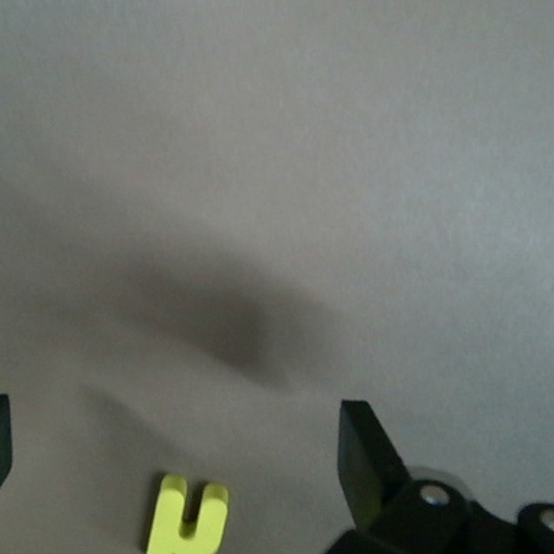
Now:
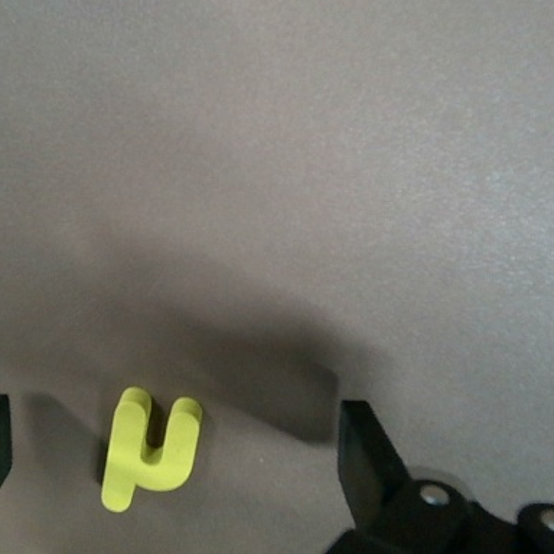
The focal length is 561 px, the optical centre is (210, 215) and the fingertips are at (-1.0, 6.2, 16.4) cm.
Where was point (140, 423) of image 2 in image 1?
[178, 506]
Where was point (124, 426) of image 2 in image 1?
[164, 509]
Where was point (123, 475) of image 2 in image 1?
[164, 547]
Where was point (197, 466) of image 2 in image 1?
[225, 540]
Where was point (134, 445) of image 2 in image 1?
[173, 524]
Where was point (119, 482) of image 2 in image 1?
[160, 551]
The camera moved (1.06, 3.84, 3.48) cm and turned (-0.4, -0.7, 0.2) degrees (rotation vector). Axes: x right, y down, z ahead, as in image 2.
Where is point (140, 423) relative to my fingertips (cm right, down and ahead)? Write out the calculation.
Match in image 1: (178, 506)
Lens distortion: small
Without the rotation = (178, 506) rotated by (0.4, 0.7, -0.2) degrees = (186, 501)
Parallax in y = 501 - 423 = 78 px
Pixels from centre = 501 - 215 = 286 px
Depth = (focal length * move down - pixels from centre * move ahead) / parallax = (561 * 3.84 - 286 * 3.48) / 78 = (2154.24 - 995.28) / 78 = 1158.96 / 78 = 14.9 cm
Right of the camera = (x - centre x) * depth / focal length = (140 - 210) * 14.9 / 561 = -1.9 cm
Down from the camera = (y - centre y) * depth / focal length = (423 - 215) * 14.9 / 561 = 5.5 cm
Offset = (right, down, depth) - fingertips = (-1.9, 5.5, 14.9) - (-1.0, 6.2, 16.4) = (-0.9, -0.7, -1.5) cm
If I closed now, would that point be between the fingertips? yes
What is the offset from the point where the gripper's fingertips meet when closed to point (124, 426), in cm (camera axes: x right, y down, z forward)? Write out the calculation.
Match in image 1: (164, 509)
Lens distortion: small
Without the rotation = (164, 509) rotated by (0.4, 0.7, -0.2) degrees = (172, 504)
Parallax in y = 504 - 426 = 78 px
Pixels from centre = 504 - 215 = 289 px
Depth = (focal length * move down - pixels from centre * move ahead) / parallax = (561 * 3.84 - 289 * 3.48) / 78 = (2154.24 - 1005.72) / 78 = 1148.52 / 78 = 14.7 cm
Right of the camera = (x - centre x) * depth / focal length = (124 - 210) * 14.7 / 561 = -2.3 cm
Down from the camera = (y - centre y) * depth / focal length = (426 - 215) * 14.7 / 561 = 5.5 cm
Offset = (right, down, depth) - fingertips = (-2.3, 5.5, 14.7) - (-1.0, 6.2, 16.4) = (-1.3, -0.7, -1.7) cm
If I closed now, would that point be between the fingertips? yes
